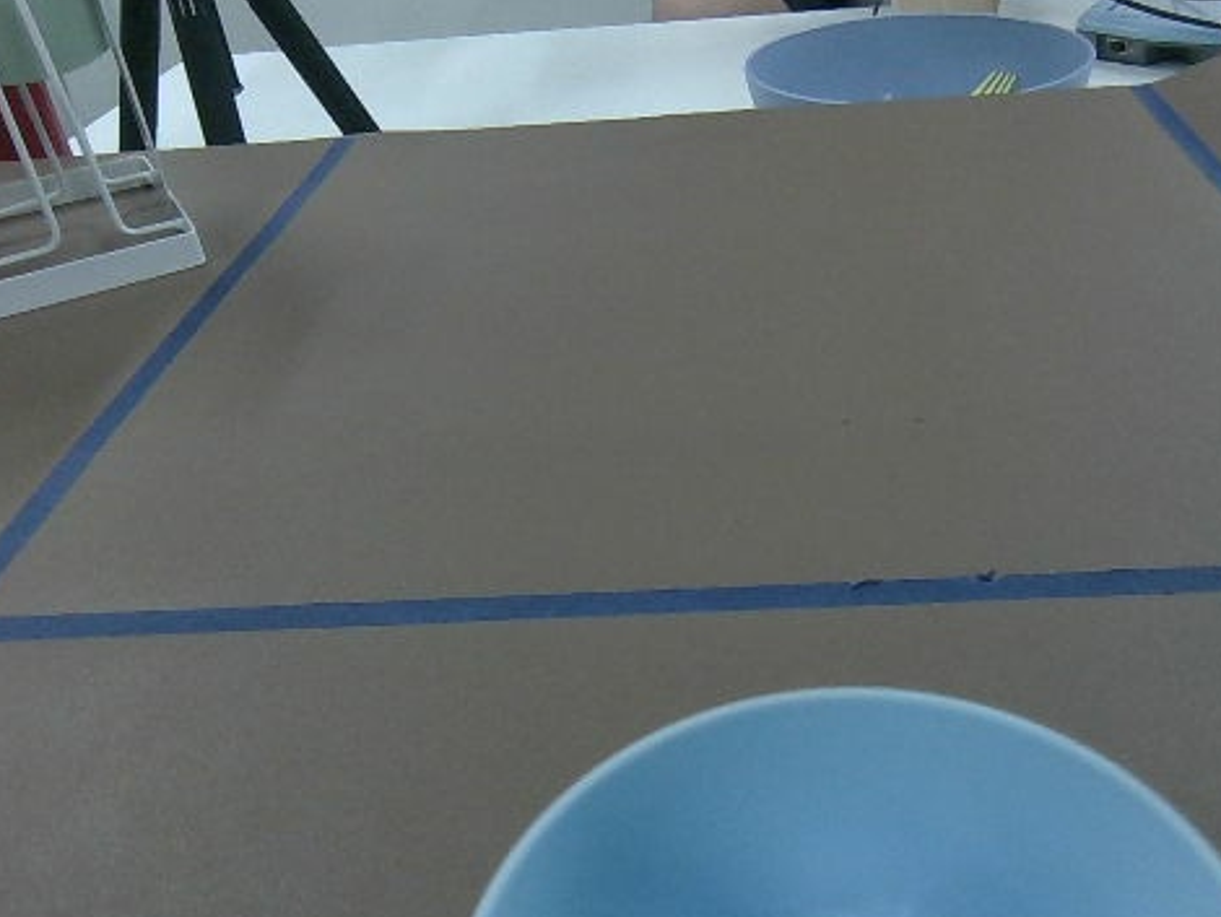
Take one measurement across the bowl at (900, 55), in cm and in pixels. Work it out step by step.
Real size ≈ 19.8 cm
Edge pixels: (746, 67), (1093, 45)
Apparent size = √((1093 − 746)² + (67 − 45)²) = 348 px
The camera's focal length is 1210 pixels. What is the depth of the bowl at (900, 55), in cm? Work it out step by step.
Depth = focal length × real size ÷ apparent size = 1210 × 19.8 ÷ 348 = 68.8 cm
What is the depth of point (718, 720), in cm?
13.4
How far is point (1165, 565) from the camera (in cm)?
29.6
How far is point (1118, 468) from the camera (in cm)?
33.1
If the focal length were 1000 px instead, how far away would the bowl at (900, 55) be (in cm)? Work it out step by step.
Depth = focal length × real size ÷ apparent size = 1000 × 19.8 ÷ 348 = 56.9 cm
